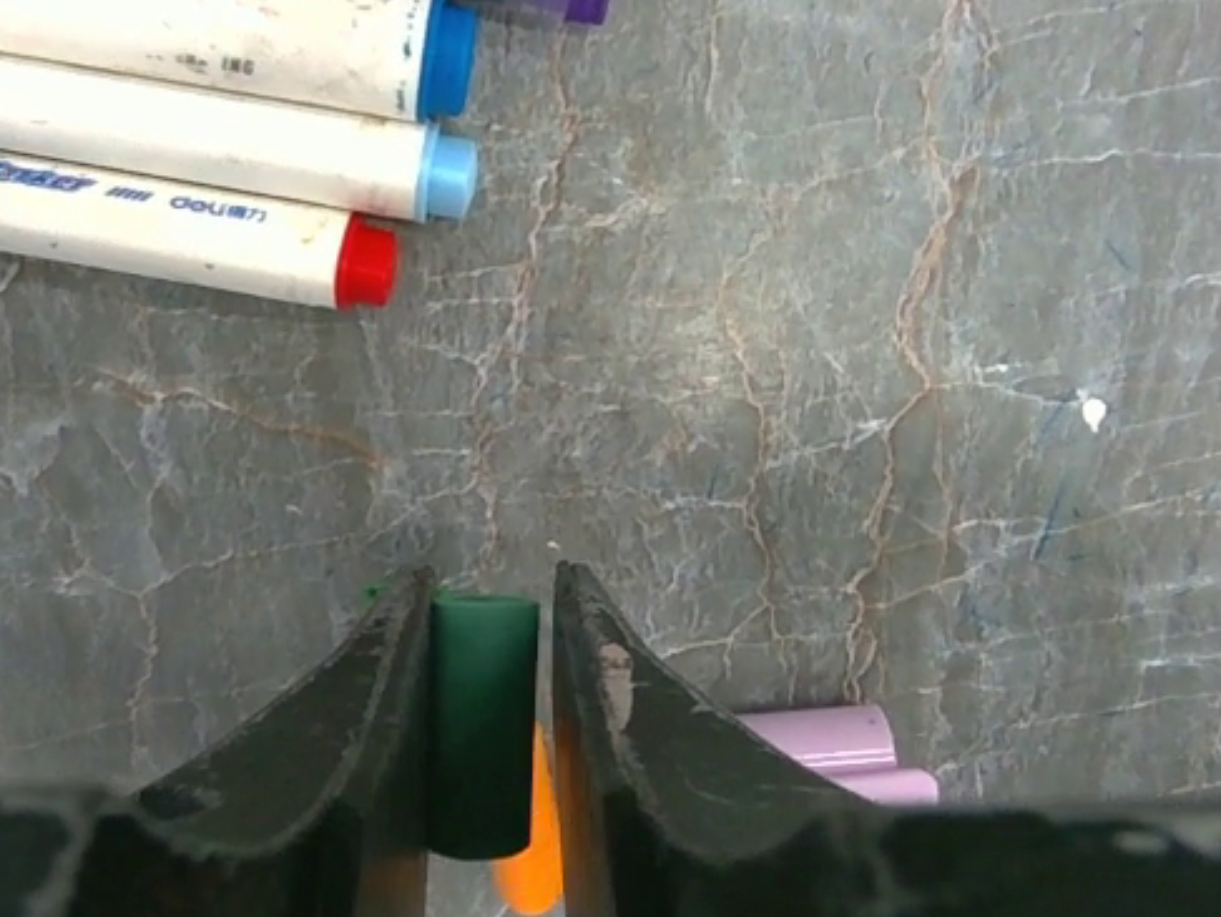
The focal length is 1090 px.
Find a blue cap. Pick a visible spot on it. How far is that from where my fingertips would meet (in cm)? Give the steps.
Where the fingertips would meet: at (495, 589), depth ~ 14.9 cm
Blue cap: at (450, 23), depth ~ 12.9 cm
Ahead = object depth - fingertip depth = 12.9 - 14.9 = -2.0 cm
Right of the fingertips ~ -0.5 cm
Down from the fingertips ~ -7.0 cm
Total distance = sqrt(ahead**2 + right**2 + down**2) = sqrt((-2.0)**2 + (-0.5)**2 + (-7.0)**2) = 7.3 cm
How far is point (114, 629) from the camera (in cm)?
16.8
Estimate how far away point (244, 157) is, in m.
0.13
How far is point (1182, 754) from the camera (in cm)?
17.8
